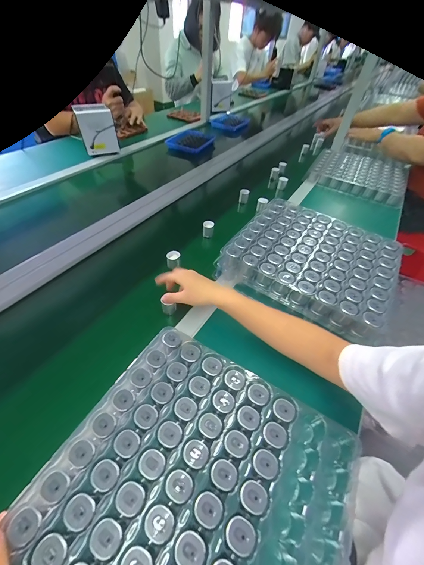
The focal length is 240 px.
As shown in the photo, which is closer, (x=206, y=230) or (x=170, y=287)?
(x=170, y=287)

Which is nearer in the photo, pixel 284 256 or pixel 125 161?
pixel 284 256

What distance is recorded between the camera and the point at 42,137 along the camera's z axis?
50.65 inches

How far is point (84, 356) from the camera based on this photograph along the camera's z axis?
2.297 feet

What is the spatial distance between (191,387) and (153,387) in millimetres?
55

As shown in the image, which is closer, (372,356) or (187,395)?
(372,356)

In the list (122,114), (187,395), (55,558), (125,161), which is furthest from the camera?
(125,161)

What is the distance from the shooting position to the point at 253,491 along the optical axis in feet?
0.92

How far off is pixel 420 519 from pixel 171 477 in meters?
0.24

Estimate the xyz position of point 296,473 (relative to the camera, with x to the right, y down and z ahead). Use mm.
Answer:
(110, 247, 311)

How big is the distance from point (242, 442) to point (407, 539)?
6.63 inches

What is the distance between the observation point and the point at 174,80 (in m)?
1.83

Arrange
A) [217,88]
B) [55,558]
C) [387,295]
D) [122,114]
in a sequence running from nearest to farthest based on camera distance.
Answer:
[55,558]
[387,295]
[122,114]
[217,88]

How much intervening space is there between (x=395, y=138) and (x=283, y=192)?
0.58 metres

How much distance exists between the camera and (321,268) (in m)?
0.50

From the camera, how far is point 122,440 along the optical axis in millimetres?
301

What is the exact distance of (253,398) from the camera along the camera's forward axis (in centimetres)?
34.8

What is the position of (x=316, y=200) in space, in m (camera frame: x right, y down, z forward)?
(0.451, -0.354, 1.033)

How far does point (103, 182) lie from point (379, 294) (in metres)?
1.14

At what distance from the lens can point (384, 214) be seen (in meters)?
0.92

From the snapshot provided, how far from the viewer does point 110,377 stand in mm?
701

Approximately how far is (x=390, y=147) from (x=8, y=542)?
150.3 cm

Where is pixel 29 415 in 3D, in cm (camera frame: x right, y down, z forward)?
(-46.8, 34.1, 61.5)
